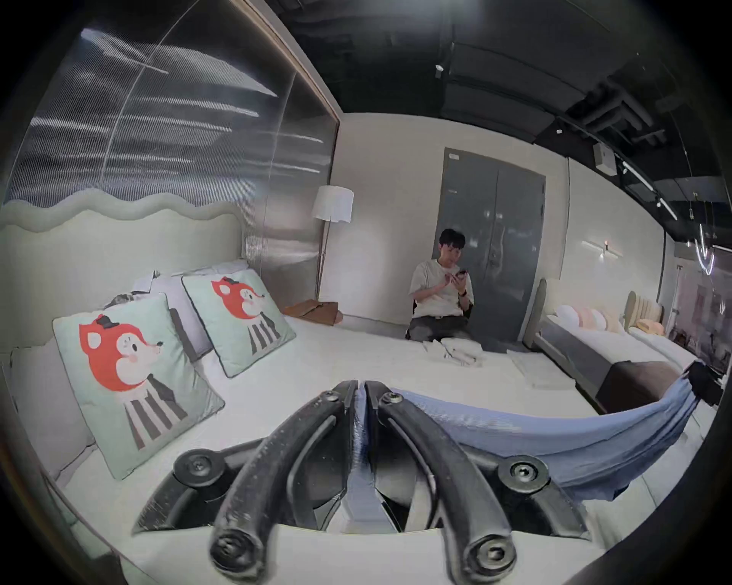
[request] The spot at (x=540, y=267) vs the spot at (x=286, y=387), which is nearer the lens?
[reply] The spot at (x=286, y=387).
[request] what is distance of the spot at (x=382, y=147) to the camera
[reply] 2.31 m from the camera.
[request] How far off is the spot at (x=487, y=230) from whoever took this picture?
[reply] About 2.30 m.
